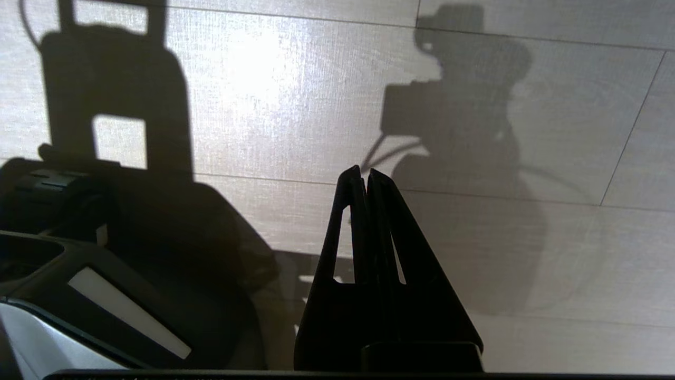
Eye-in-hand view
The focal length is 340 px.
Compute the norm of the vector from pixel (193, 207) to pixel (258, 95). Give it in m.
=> 0.182
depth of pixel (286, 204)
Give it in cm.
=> 45.7
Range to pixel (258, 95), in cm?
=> 40.2
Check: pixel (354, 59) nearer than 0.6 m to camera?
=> yes
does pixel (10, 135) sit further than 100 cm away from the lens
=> no
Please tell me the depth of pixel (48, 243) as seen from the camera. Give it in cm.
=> 30.5
